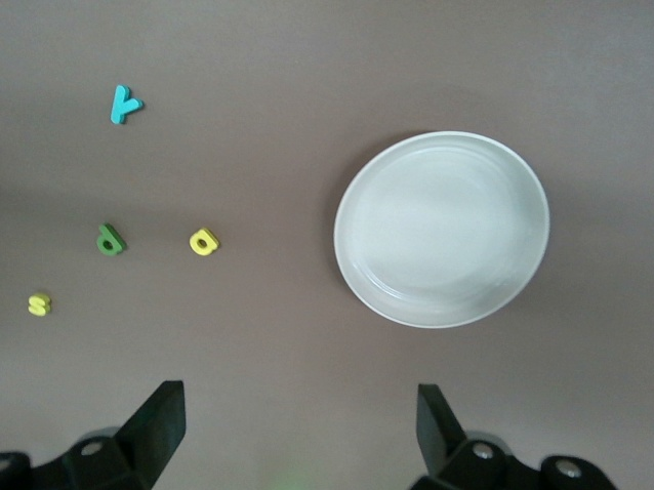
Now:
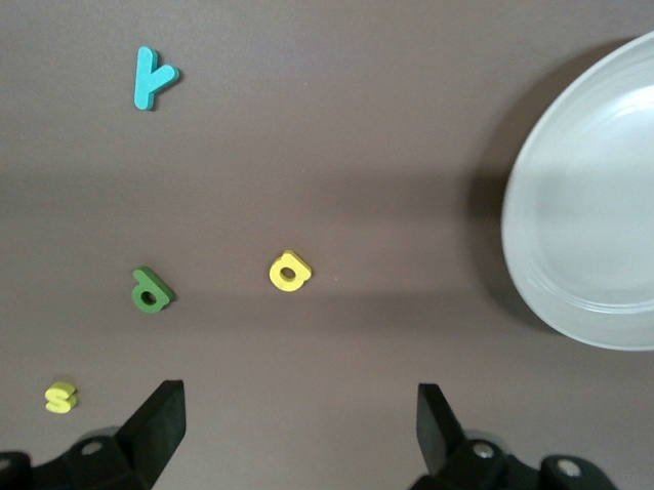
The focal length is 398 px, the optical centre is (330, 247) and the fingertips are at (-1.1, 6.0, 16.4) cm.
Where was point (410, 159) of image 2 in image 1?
[288, 182]
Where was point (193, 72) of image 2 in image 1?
[152, 104]
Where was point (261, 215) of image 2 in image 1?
[189, 202]
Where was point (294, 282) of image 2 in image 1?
[205, 250]
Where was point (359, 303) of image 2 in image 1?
[248, 269]
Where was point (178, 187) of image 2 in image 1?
[136, 175]
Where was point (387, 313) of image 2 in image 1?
[266, 278]
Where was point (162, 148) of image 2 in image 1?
[127, 149]
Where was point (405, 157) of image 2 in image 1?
[285, 180]
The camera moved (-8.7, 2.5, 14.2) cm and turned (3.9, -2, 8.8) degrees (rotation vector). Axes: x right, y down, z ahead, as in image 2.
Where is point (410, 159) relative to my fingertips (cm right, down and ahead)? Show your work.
In image 1: (288, 182)
Lens distortion: small
Corrected for the turn = (288, 182) rotated by (-3.9, 2, -8.8) degrees = (295, 216)
Shift in x = 295 - 410 = -115 px
Pixels from centre = 295 - 330 = -35 px
Depth = (focal length * move right - pixels from centre * move ahead) / shift = (398 * (-8.7) - (-35) * 14.2) / (-115) = (-3462.6 - (-497)) / (-115) = -2965.6 / (-115) = 25.8 cm
Right of the camera = (x - centre x) * depth / focal length = (410 - 330) * 25.8 / 398 = 5.2 cm
Down from the camera = (y - centre y) * depth / focal length = (159 - 247) * 25.8 / 398 = -5.7 cm
Offset = (right, down, depth) - fingertips = (5.2, -5.7, 25.8) - (-1.1, 6.0, 16.4) = (6.3, -11.7, 9.4) cm
Would closing now pinch that exact spot? no
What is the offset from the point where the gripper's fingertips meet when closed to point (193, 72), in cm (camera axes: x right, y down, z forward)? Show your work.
In image 1: (152, 104)
Lens distortion: small
Corrected for the turn = (152, 104) rotated by (-3.9, 2, -8.8) degrees = (155, 162)
Shift in y = 162 - 72 = 90 px
Pixels from centre = 162 - 247 = -85 px
Depth = (focal length * move down - pixels from centre * move ahead) / shift = (398 * 2.5 - (-85) * 14.2) / 90 = (995 - (-1207)) / 90 = 2202 / 90 = 24.5 cm
Right of the camera: about -8.5 cm
Down from the camera: about -10.9 cm
Offset = (right, down, depth) - fingertips = (-8.5, -10.9, 24.5) - (-1.1, 6.0, 16.4) = (-7.4, -16.9, 8.1) cm
Would closing now pinch that exact spot? no
